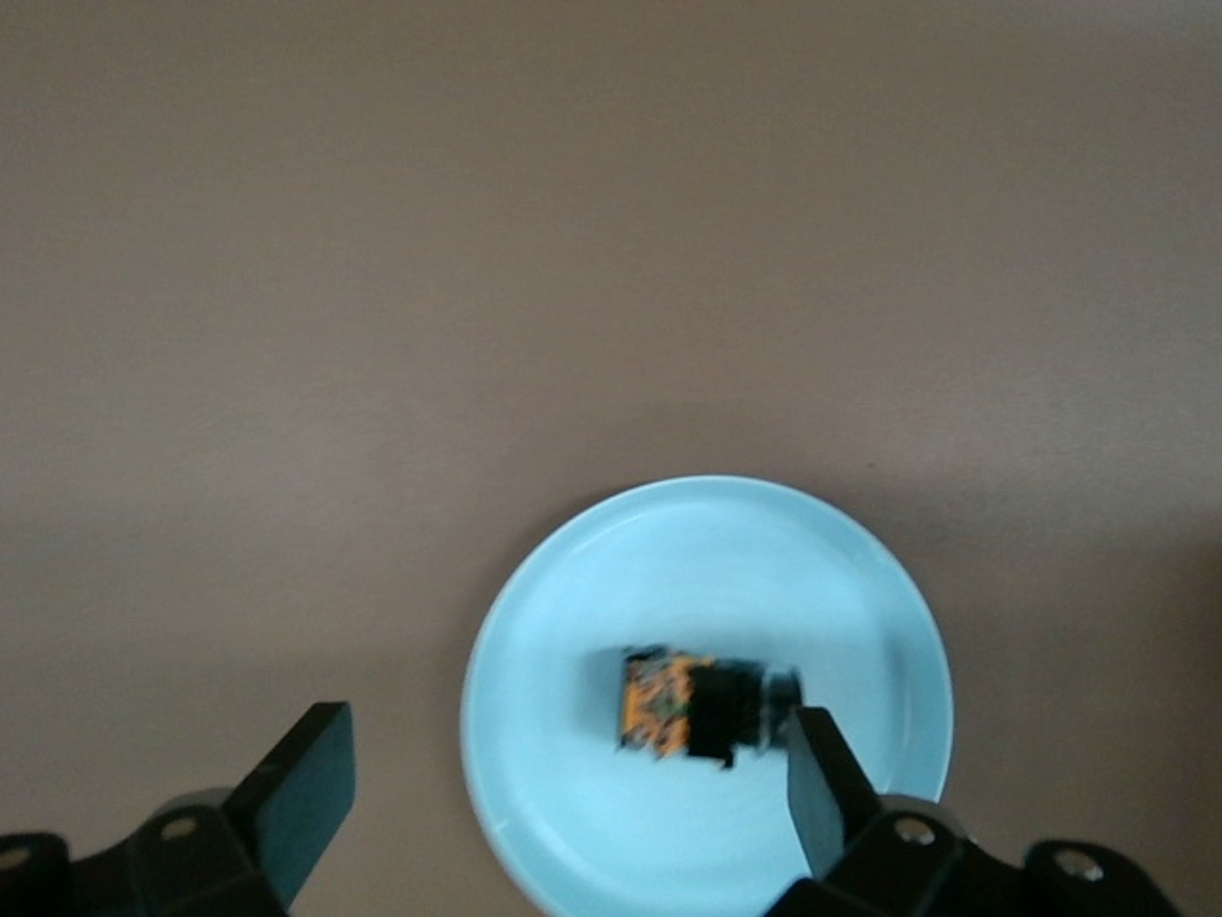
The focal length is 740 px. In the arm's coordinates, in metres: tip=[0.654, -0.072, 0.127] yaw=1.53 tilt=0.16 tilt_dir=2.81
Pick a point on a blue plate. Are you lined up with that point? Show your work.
Blue plate: pixel (739, 568)
Where the gripper would land: (577, 643)
Gap right in the image ≈ 0.065 m
Gap up in the image ≈ 0.029 m
Image right, in the arm's axes = (cos(yaw), sin(yaw)) = (cos(1.53), sin(1.53)) = (0.041, 0.999)
Image up, in the arm's axes = (-sin(yaw), cos(yaw)) = (-0.999, 0.041)
Move = gap right × image right + gap up × image up = 0.065 × (0.041, 0.999) + 0.029 × (-0.999, 0.041) = (-0.026, 0.066) m
Target = tip + move = (0.654, -0.072) + (-0.026, 0.066) = (0.628, -0.006) m
Length of the move = √((-0.026)² + 0.066²) = 0.071 m
Lined up (within 0.02 m)? 0.071 ≥ 0.02, so no
